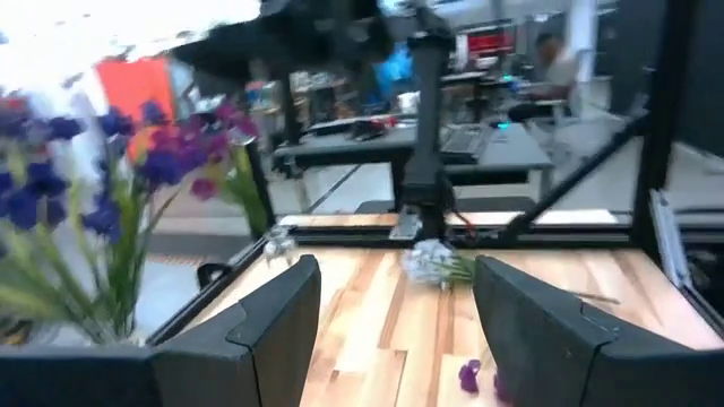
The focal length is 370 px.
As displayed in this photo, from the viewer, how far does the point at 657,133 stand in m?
0.552

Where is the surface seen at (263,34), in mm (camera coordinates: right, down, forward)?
(-84, -141, 298)

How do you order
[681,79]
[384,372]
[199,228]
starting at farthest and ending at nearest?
[199,228] > [681,79] > [384,372]

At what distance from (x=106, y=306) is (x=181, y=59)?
234 millimetres

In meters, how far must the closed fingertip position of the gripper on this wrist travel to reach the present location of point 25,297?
0.304

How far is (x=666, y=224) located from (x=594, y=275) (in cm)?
13.4

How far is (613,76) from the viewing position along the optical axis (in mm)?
4312

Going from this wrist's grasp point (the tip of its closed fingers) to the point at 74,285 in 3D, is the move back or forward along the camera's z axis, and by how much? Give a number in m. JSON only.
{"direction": "forward", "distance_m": 0.180}

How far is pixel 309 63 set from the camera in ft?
1.033

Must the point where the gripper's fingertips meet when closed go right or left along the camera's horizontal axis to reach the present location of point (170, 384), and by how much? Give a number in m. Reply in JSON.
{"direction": "left", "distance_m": 0.030}

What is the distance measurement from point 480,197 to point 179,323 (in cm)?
79.6

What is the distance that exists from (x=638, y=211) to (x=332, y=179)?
356.8 cm

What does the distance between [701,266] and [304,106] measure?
1.037 m

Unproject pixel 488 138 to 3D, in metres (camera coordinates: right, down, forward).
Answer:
(0.430, -0.240, 1.280)

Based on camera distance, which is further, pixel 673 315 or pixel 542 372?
pixel 673 315

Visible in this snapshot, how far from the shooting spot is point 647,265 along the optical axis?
23.01 inches

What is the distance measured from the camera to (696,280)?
617mm

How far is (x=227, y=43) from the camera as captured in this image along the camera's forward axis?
287 millimetres

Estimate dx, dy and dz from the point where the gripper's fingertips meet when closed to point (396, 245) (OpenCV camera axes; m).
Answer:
(0.053, 0.060, 0.637)

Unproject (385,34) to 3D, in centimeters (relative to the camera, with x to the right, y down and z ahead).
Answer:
(2.4, -21.1, 44.5)

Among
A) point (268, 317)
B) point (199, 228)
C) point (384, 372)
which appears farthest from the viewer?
point (199, 228)

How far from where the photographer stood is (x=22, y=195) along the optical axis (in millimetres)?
250

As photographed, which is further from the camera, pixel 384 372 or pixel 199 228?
pixel 199 228

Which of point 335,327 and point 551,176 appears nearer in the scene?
point 335,327

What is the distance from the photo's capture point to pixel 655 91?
1.746ft

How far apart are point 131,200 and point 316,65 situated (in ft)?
0.670

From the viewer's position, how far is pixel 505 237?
686 mm
